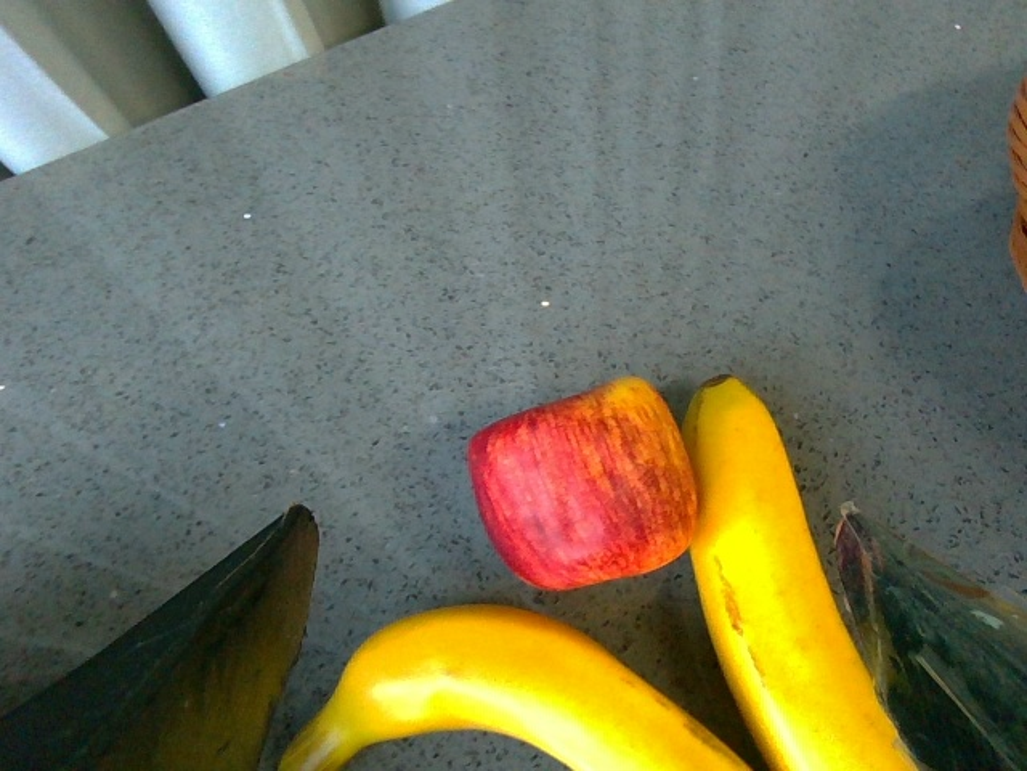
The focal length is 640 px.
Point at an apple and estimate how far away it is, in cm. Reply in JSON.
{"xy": [583, 481], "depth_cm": 18.1}
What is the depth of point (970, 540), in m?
0.228
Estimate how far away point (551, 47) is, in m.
0.390
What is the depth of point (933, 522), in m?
0.232
